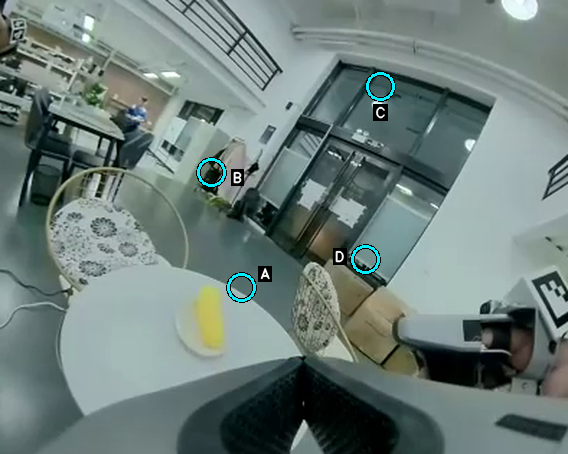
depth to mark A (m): 2.29
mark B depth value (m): 4.70
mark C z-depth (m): 4.21
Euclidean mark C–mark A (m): 5.00
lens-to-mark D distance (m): 3.61
